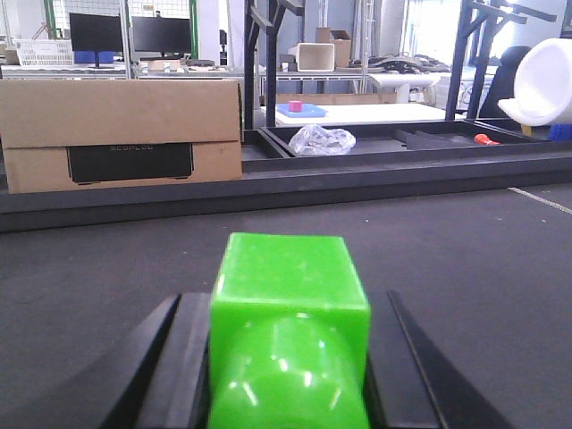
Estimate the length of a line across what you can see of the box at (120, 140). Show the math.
True size ≈ 20.3 cm
Edges: (119, 80), (121, 186)
Apparent size = √((121 - 119)² + (186 - 80)²) = 106 px
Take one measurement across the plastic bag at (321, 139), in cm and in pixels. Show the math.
True size ≈ 24.7 cm
Edges: (290, 139), (355, 139)
Apparent size = 355 - 290 = 65 px
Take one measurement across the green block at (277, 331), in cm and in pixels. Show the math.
True size ≈ 3.1 cm
Edges: (211, 330), (368, 334)
Apparent size = √((368 - 211)² + (334 - 330)²) = 157 px
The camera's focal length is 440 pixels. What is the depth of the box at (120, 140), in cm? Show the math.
Distance from the camera = focal length · true size / apparent size = 440 · 20.3 / 106 = 84.3 cm
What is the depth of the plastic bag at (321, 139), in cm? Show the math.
Distance from the camera = focal length · true size / apparent size = 440 · 24.7 / 65 = 167.2 cm
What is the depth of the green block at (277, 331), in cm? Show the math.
Distance from the camera = focal length · true size / apparent size = 440 · 3.1 / 157 = 8.7 cm
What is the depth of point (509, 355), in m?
0.561
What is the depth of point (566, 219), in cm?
96.6
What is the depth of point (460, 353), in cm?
56.0
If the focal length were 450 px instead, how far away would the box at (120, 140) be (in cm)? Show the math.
Distance from the camera = focal length · true size / apparent size = 450 · 20.3 / 106 = 86.2 cm
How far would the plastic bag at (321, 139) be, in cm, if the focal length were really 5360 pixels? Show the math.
Distance from the camera = focal length · true size / apparent size = 5360 · 24.7 / 65 = 2036.8 cm
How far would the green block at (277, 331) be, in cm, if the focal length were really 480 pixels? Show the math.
Distance from the camera = focal length · true size / apparent size = 480 · 3.1 / 157 = 9.5 cm
